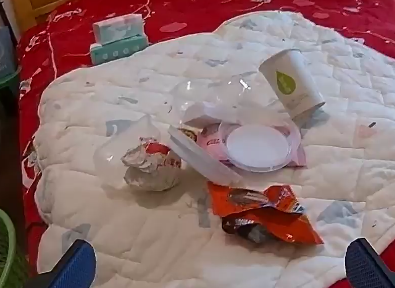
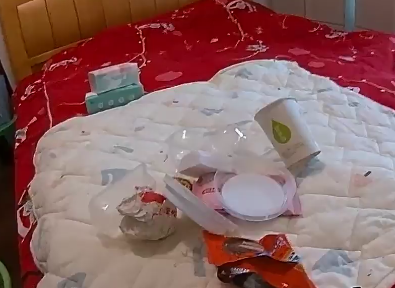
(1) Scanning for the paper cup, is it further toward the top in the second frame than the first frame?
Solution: No
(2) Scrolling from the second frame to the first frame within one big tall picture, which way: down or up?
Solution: Down
